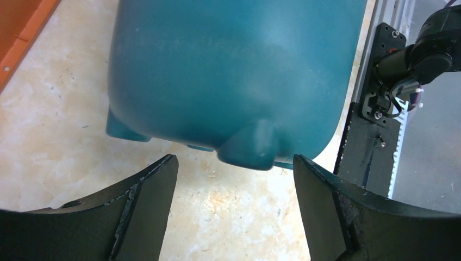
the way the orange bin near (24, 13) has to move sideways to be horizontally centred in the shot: right.
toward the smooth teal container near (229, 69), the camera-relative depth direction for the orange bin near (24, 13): closer
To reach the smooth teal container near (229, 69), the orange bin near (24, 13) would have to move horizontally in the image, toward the right.
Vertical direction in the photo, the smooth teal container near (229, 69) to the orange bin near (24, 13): up.
